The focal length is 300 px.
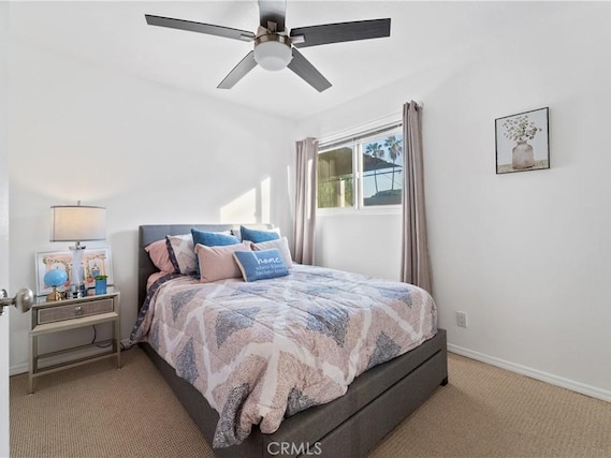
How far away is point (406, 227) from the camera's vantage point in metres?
2.88

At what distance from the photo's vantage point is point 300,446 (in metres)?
1.17

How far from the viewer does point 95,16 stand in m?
2.09

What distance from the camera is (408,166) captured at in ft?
9.54

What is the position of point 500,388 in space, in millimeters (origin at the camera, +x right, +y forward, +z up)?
(1364, 2102, -1119)

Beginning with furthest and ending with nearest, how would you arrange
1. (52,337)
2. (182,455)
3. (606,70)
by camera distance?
1. (52,337)
2. (606,70)
3. (182,455)

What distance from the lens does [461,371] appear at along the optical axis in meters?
2.34

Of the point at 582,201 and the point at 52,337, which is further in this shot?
the point at 52,337

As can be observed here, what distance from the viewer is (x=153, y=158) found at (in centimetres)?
301

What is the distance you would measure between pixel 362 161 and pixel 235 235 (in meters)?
1.73

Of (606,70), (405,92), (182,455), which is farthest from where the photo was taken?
(405,92)

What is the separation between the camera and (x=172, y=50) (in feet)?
8.24

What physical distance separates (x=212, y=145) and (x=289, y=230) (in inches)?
61.1

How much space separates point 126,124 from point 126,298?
168cm

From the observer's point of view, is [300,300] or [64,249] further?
[64,249]

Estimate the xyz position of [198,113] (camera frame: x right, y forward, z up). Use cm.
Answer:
(-122, 335, 131)

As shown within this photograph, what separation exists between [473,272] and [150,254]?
2.94m

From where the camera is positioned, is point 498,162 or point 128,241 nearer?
point 498,162

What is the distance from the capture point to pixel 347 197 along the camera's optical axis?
146 inches

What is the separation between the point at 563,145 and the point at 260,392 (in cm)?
254

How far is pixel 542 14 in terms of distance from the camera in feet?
7.10

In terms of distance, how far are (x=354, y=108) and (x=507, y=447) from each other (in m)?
3.27

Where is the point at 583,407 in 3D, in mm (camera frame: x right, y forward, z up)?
(1747, 1899, -1121)
